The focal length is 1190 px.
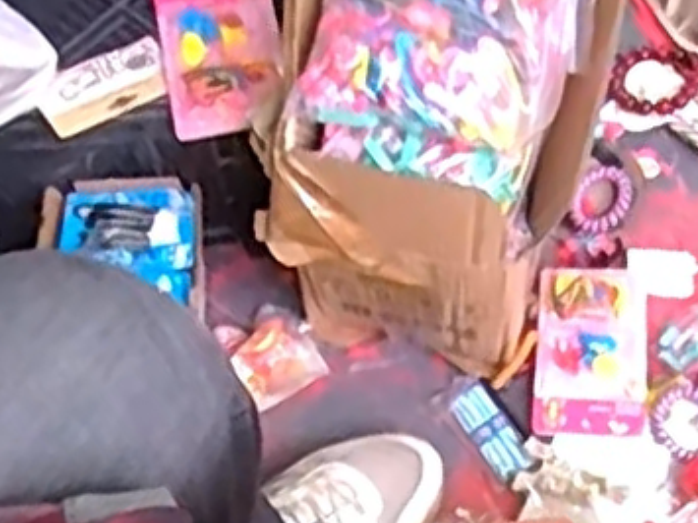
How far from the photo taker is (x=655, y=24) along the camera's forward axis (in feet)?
3.452

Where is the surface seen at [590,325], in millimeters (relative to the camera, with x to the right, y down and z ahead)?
(181, 48, 881)

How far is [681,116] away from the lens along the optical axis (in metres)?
0.984

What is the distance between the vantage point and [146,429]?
388 mm

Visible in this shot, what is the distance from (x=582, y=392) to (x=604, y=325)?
5.7cm

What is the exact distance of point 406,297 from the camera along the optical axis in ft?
2.563

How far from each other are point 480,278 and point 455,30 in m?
0.154

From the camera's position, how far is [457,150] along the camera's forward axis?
0.699 m

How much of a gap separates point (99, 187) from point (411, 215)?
258 millimetres

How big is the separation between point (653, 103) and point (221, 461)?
0.672 m

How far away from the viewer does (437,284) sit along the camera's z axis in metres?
0.746

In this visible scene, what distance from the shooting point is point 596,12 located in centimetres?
72.4

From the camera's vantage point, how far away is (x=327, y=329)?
90.2cm

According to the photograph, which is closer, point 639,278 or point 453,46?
point 453,46

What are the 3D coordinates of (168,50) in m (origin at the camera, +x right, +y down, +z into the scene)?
(-0.122, -0.143, 0.816)

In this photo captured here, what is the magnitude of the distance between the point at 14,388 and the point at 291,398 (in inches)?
21.45

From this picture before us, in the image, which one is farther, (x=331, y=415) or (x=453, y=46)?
(x=331, y=415)

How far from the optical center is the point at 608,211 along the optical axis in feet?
3.098

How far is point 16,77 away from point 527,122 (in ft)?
1.126

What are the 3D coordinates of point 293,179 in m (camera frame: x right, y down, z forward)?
(-0.032, -0.048, 0.702)
